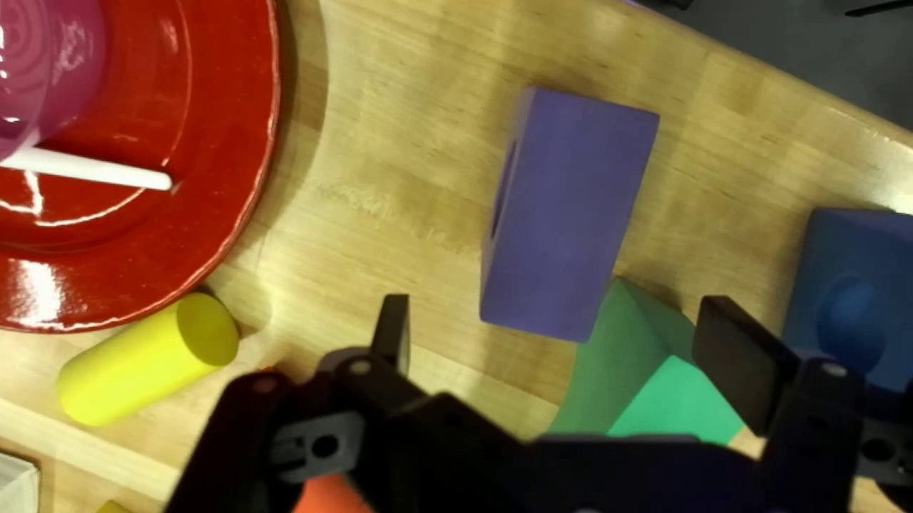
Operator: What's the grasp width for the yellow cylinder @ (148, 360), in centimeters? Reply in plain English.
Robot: Measured across, the yellow cylinder @ (148, 360) comes to 3.6 cm.
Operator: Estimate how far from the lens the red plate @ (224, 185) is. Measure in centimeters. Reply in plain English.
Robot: The camera sees the red plate @ (224, 185) at a depth of 22.4 cm.
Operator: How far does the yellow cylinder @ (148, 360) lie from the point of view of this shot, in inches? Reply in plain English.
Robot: Measured from the camera, the yellow cylinder @ (148, 360) is 9.1 in away.
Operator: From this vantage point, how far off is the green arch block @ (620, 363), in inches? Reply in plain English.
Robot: From the lens, the green arch block @ (620, 363) is about 7.7 in away.
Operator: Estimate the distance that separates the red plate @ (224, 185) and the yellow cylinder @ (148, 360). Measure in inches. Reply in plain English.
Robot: The Euclidean distance from the red plate @ (224, 185) to the yellow cylinder @ (148, 360) measures 3.4 in.
